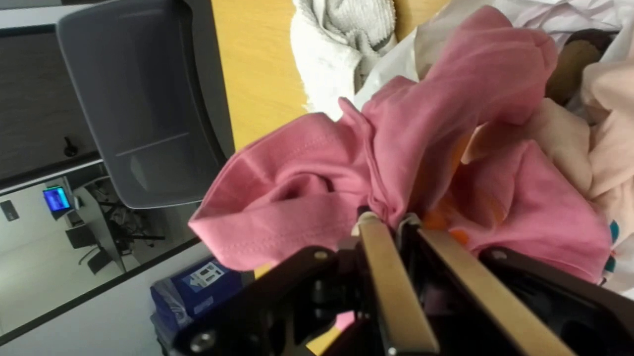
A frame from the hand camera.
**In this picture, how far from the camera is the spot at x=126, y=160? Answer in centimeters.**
92.8

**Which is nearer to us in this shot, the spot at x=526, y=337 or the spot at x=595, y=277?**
spot at x=526, y=337

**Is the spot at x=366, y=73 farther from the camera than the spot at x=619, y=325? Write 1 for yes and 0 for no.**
1

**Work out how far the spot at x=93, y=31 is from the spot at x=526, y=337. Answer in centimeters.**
101.2

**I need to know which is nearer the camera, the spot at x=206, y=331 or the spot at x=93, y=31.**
spot at x=206, y=331

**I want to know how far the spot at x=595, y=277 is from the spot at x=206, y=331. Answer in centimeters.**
16.5

